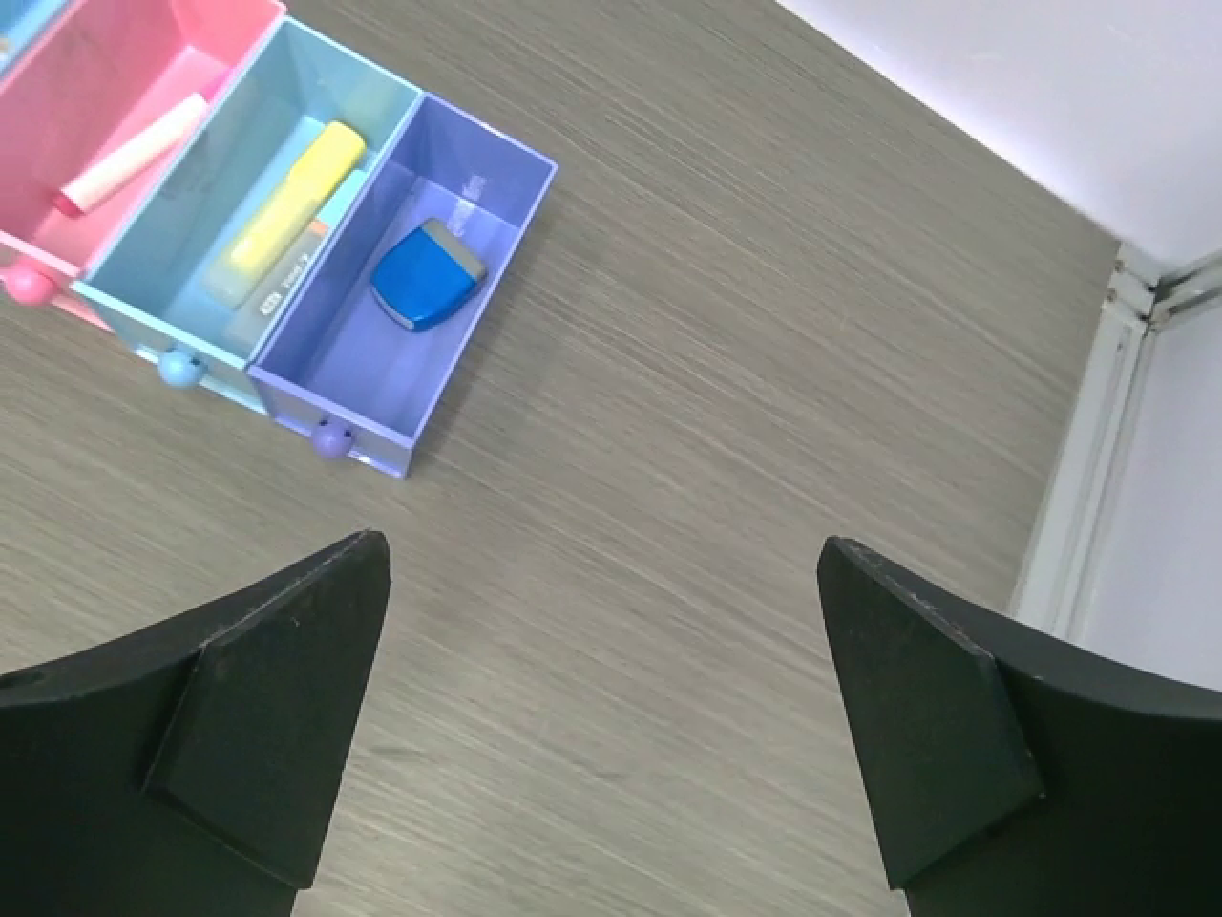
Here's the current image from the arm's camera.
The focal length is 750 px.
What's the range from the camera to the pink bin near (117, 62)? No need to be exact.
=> It's about 37 cm away.
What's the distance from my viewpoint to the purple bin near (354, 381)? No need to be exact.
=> It's about 39 cm away.
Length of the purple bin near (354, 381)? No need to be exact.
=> Somewhere around 18 cm.
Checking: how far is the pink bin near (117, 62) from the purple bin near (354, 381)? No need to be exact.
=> That's roughly 19 cm.
